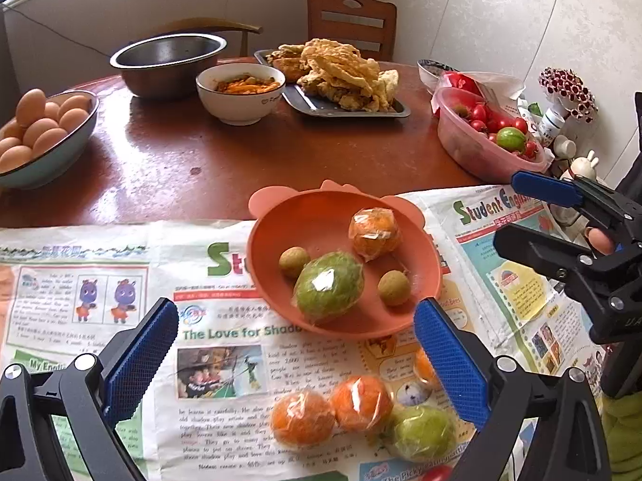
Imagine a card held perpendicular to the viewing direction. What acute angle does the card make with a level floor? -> approx. 39 deg
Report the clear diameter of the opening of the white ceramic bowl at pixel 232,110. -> approx. 10.9 cm
